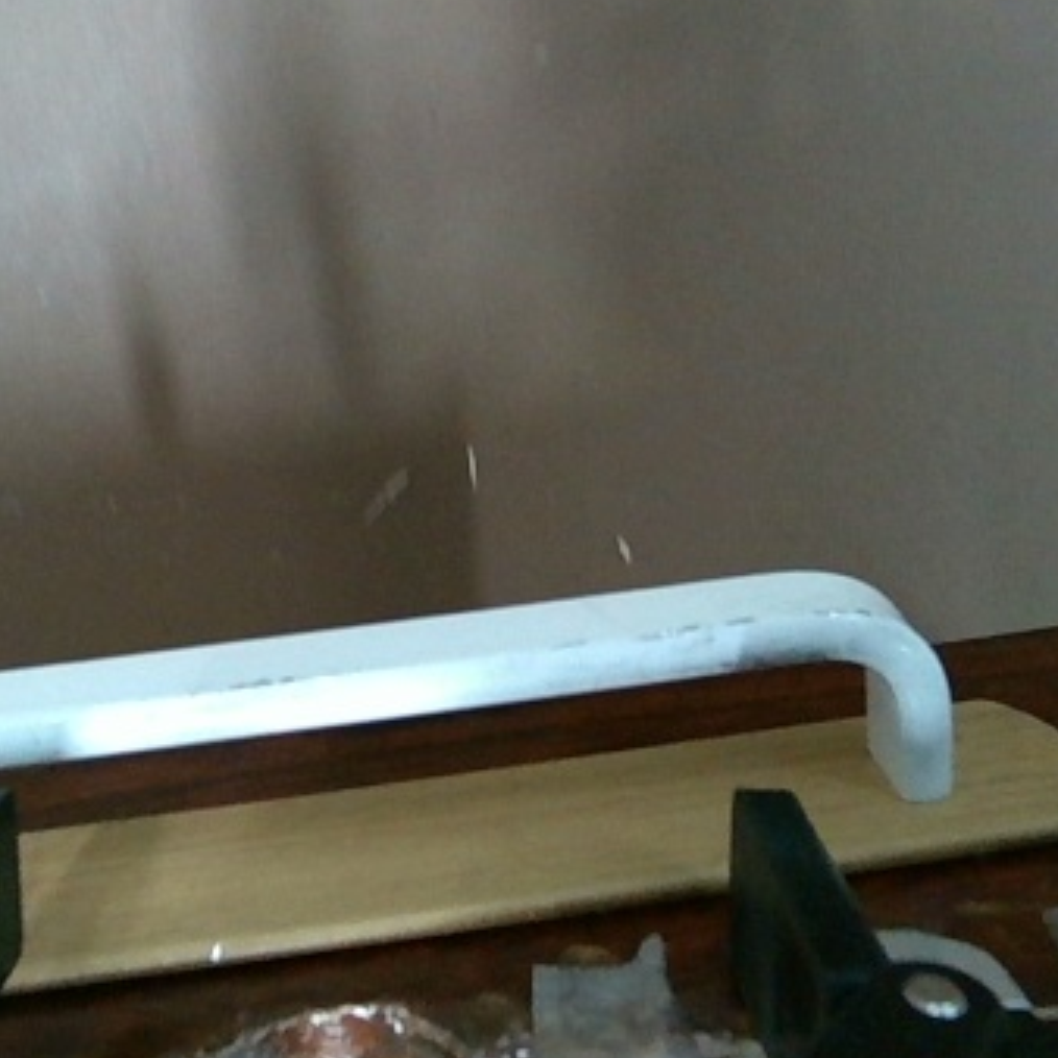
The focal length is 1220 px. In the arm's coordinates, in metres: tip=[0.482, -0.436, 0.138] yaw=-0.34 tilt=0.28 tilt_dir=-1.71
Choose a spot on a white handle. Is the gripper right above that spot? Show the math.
White handle: pixel (320, 699)
Spot straight below the gripper: (375, 411)
Gap right in the picture ≈ -0.007 m
Gap up in the picture ≈ 0.009 m, ignoring height (the point only appears below the landing spot because of the viewpoint)
Picture right, in the arm's axes = (cos(yaw), sin(yaw)) = (cos(-0.34), sin(-0.34)) = (0.943, -0.333)
Picture up, in the arm's axes = (-sin(yaw), cos(yaw)) = (0.333, 0.943)
Move = gap right × picture right + gap up × picture up = -0.007 × (0.943, -0.333) + 0.009 × (0.333, 0.943) = (-0.004, 0.011) m
Goal = tip + move = (0.482, -0.436) + (-0.004, 0.011) = (0.478, -0.425) m
Length of the move = √((-0.004)² + 0.011²) = 0.012 m
Lined up (within 0.02 m)? 0.012 < 0.02, so yes
